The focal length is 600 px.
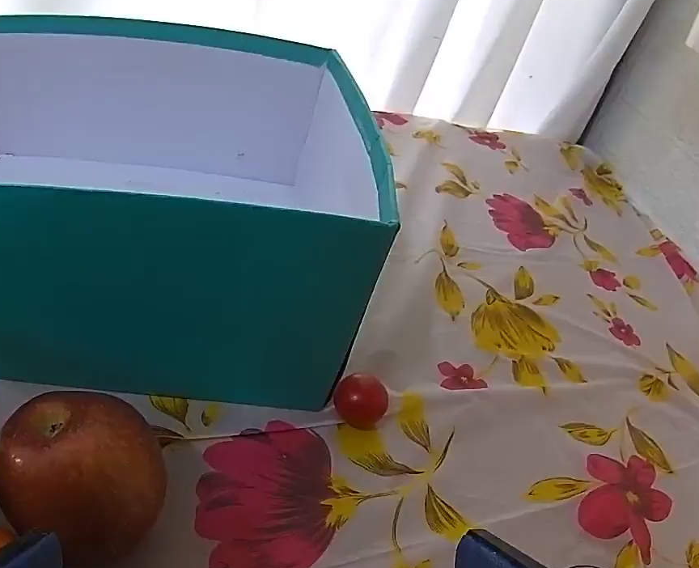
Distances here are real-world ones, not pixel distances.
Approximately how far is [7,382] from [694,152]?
25.12 inches

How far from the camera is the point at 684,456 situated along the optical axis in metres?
0.346

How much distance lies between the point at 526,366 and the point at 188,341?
213 millimetres

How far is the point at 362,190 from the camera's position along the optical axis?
0.931 ft

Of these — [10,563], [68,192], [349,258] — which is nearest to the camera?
[10,563]

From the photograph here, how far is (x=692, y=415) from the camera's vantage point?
0.382m

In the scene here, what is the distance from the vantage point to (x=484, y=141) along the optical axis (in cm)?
61.8

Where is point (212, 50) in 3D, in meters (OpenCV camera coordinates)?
(-0.081, -0.150, 0.356)

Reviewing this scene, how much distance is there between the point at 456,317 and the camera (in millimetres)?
371

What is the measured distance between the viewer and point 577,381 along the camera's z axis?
363 mm

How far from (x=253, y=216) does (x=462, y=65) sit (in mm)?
446

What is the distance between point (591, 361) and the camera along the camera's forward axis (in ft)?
1.258

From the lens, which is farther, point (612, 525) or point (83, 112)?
point (83, 112)

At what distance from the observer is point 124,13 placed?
1.476 ft

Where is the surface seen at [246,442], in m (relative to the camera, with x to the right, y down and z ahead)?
(-0.045, 0.070, 0.257)

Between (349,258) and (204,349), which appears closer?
(349,258)

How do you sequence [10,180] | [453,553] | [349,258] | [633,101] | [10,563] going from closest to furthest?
[10,563] → [349,258] → [453,553] → [10,180] → [633,101]

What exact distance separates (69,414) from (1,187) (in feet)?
0.270

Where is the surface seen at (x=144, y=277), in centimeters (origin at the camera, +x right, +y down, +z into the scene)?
(-7.5, -0.3, 21.5)

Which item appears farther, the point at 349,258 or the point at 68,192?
the point at 349,258

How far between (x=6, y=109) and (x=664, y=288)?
1.815ft

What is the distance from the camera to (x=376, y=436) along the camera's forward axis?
0.281 meters

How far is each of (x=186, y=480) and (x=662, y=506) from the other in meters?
0.271
